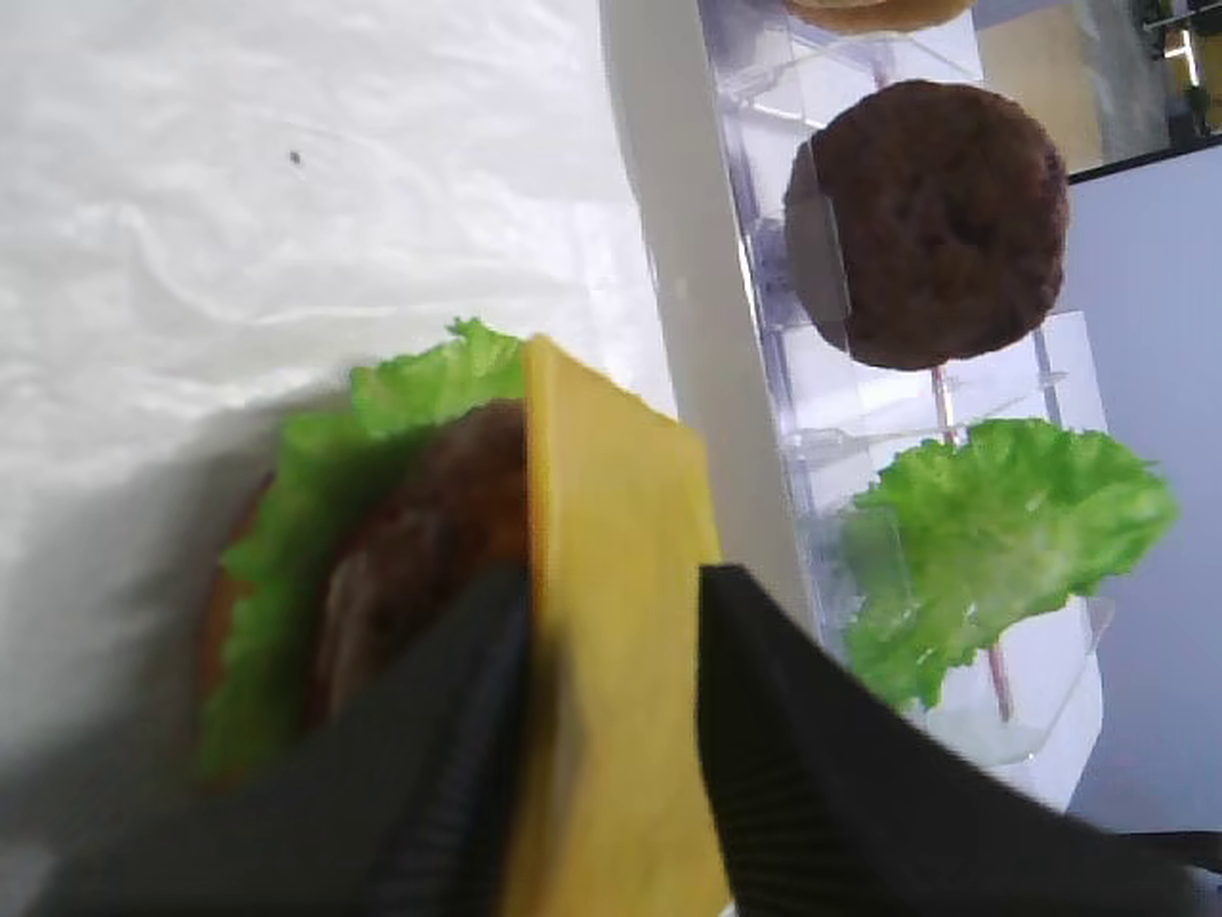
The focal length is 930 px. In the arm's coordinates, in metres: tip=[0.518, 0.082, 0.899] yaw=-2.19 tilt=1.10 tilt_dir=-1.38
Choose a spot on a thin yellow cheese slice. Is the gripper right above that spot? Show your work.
Thin yellow cheese slice: at (613, 826)
Where the gripper would land: (597, 632)
Error right in the image: about 0.005 m
Error up in the image: about -0.023 m
Image right, in the arm's axes = (cos(yaw), sin(yaw)) = (cos(-2.19), sin(-2.19)) = (-0.580, -0.814)
Image up, in the arm's axes = (-sin(yaw), cos(yaw)) = (0.814, -0.580)
Move = error right * image right + error up * image up = 0.005 * (-0.580, -0.814) + (-0.023) * (0.814, -0.580) = (-0.022, 0.009) m
New position = tip + move = (0.518, 0.082) + (-0.022, 0.009) = (0.496, 0.091) m
Length of the move = sqrt((-0.022)^2 + 0.009^2) = 0.024 m
Lined up (within 0.02 m)? 0.024 >= 0.02, so no
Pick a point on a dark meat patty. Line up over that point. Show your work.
Dark meat patty: at (455, 520)
Where the gripper would land: (597, 632)
Error right in the image: about -0.007 m
Error up in the image: about 0.016 m
Image right, in the arm's axes = (cos(yaw), sin(yaw)) = (cos(-2.19), sin(-2.19)) = (-0.580, -0.814)
Image up, in the arm's axes = (-sin(yaw), cos(yaw)) = (0.814, -0.580)
Move = error right * image right + error up * image up = -0.007 * (-0.580, -0.814) + 0.016 * (0.814, -0.580) = (0.017, -0.004) m
New position = tip + move = (0.518, 0.082) + (0.017, -0.004) = (0.535, 0.078) m
Length of the move = sqrt(0.017^2 + (-0.004)^2) = 0.017 m
Lined up before moving (within 0.02 m)? 0.017 < 0.02, so yes
